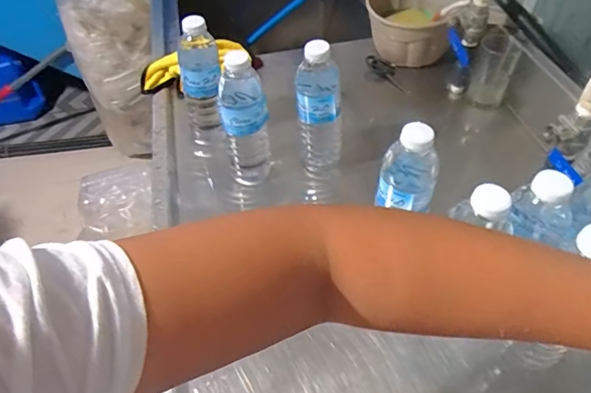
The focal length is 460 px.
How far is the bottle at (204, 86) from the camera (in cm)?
70.9
